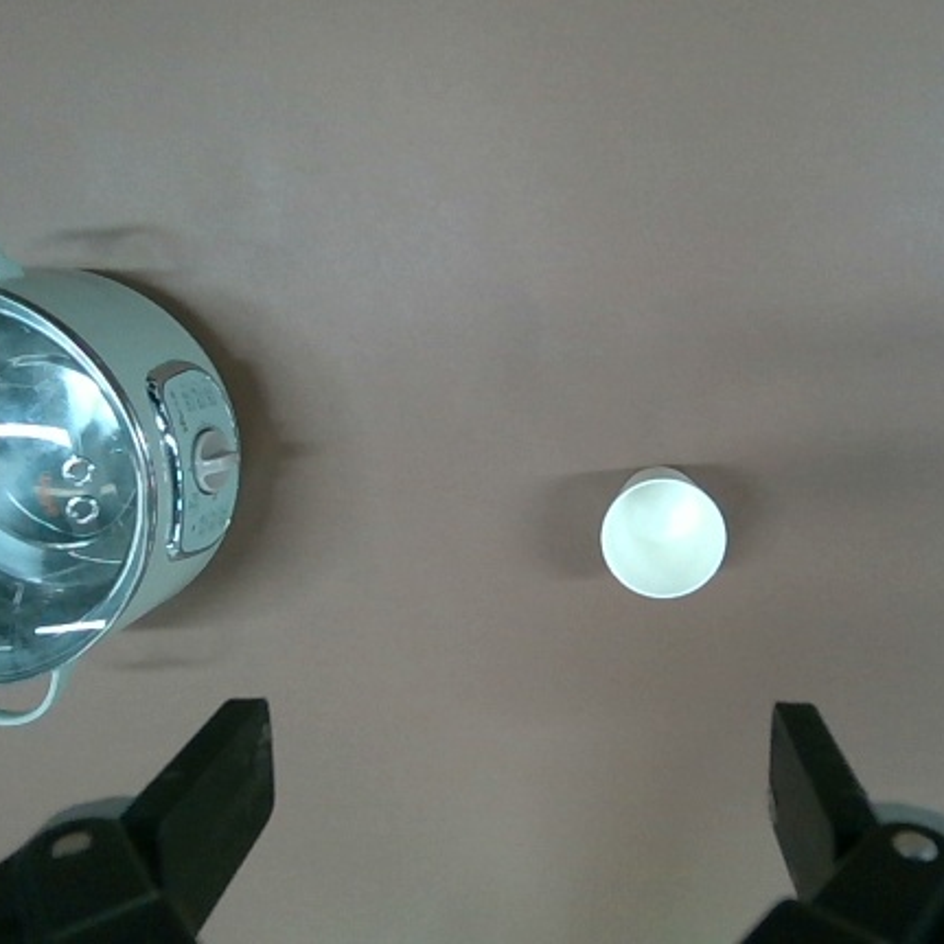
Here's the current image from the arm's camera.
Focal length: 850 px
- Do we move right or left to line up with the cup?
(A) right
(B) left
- (A)
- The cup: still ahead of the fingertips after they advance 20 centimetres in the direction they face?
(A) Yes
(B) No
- (A)
